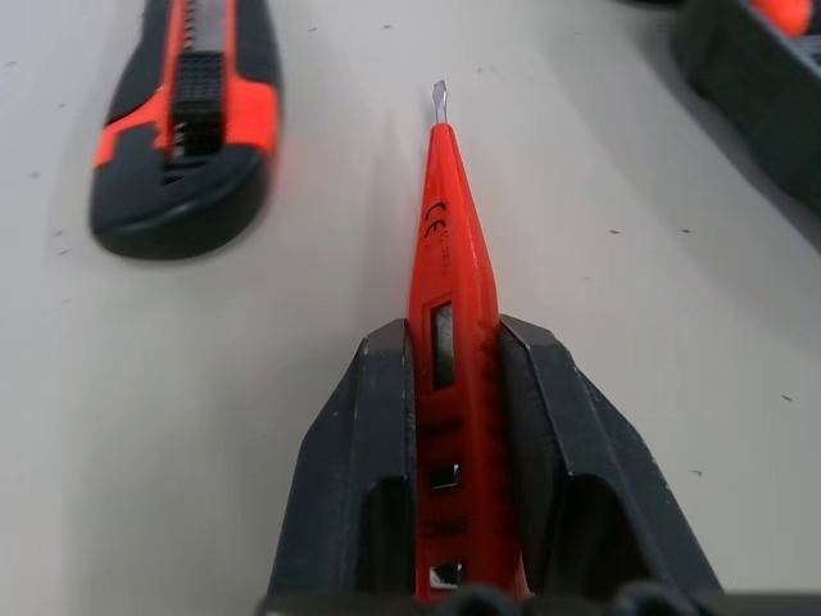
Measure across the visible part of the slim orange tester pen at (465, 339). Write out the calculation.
Actual size ≈ 1.5 cm
Opposite edges: (411, 341), (497, 338)
Apparent size = √((497 − 411)² + (341 − 338)²) = 86 px
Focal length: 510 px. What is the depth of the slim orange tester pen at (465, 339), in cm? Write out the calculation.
Depth = focal length × actual size ÷ apparent size = 510 × 1.5 ÷ 86 = 8.9 cm
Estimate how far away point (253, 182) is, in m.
0.110
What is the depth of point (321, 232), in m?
0.116
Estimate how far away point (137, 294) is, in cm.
10.5
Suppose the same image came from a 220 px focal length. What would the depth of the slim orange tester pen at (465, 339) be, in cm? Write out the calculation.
Depth = focal length × actual size ÷ apparent size = 220 × 1.5 ÷ 86 = 3.8 cm
